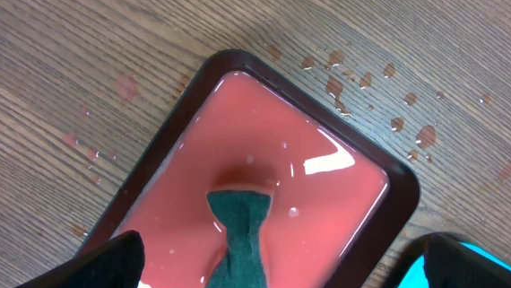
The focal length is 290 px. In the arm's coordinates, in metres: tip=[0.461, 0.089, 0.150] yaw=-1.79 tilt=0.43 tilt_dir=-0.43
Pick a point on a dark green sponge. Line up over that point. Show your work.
Dark green sponge: at (237, 286)
Going straight down, the gripper lands at: (266, 178)
Offset right in the image ≈ -0.023 m
Offset up in the image ≈ -0.079 m
Image right, in the arm's axes = (cos(yaw), sin(yaw)) = (cos(-1.79), sin(-1.79)) = (-0.217, -0.976)
Image up, in the arm's axes = (-sin(yaw), cos(yaw)) = (0.976, -0.217)
Move = offset right * image right + offset up * image up = -0.023 * (-0.217, -0.976) + (-0.079) * (0.976, -0.217) = (-0.072, 0.040) m
New position = tip + move = (0.461, 0.089) + (-0.072, 0.040) = (0.389, 0.129) m
Distance to move = sqrt((-0.072)^2 + 0.040^2) = 0.082 m
Lined up already (within 0.02 m)? 0.082 >= 0.02, so no
